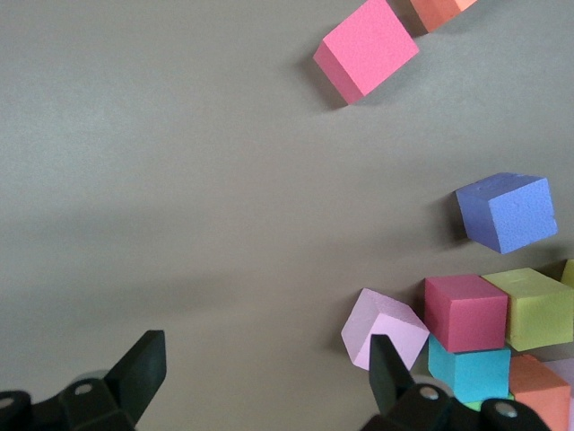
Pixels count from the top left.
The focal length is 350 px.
[request] To increase the gap between the pale pink block near 378,313 and the orange cube near 536,386 by moving only the pale pink block near 378,313, do I sweep it right or left in the image?
A. left
B. right
[reply] A
[request] Suppose each object is pasted where the other one was. Is the pale pink block near 378,313 now to the right or left of the orange cube near 536,386?
A. right
B. left
[reply] A
